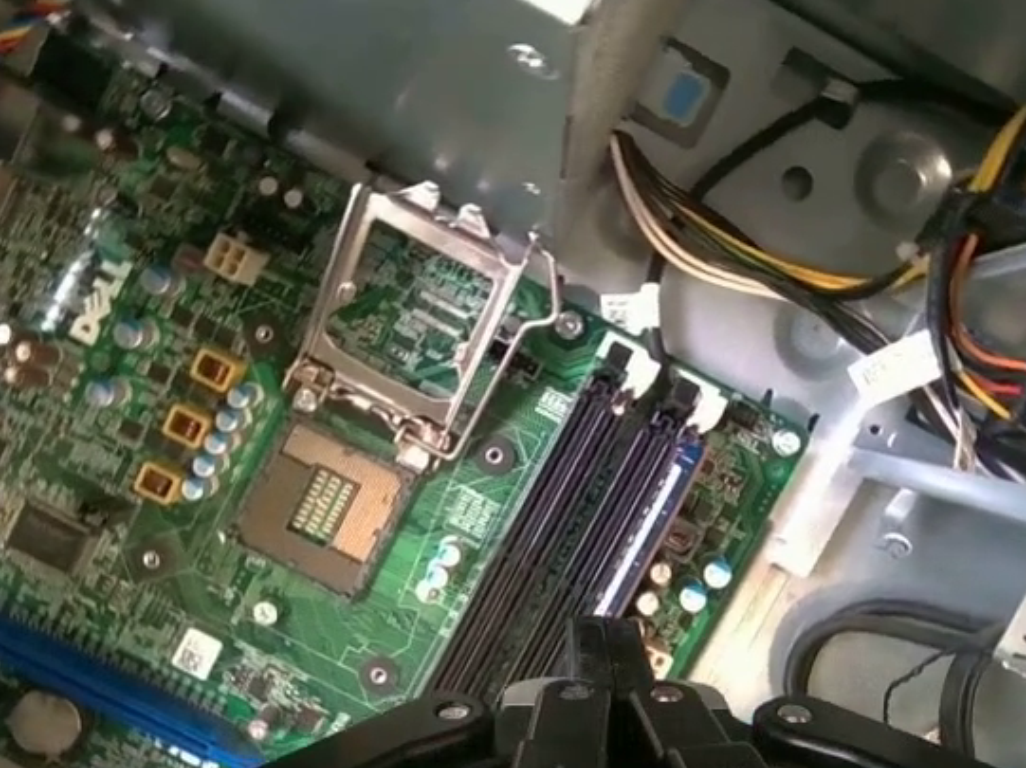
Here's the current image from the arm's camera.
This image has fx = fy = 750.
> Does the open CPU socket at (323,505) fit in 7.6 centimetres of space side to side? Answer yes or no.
Yes.
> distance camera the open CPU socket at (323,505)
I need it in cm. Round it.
Roughly 22 centimetres.
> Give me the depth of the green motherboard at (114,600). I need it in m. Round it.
Roughly 0.22 metres.
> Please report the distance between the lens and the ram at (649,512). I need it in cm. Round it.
Roughly 20 centimetres.
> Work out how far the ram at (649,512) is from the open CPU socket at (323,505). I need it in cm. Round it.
Roughly 9 centimetres.
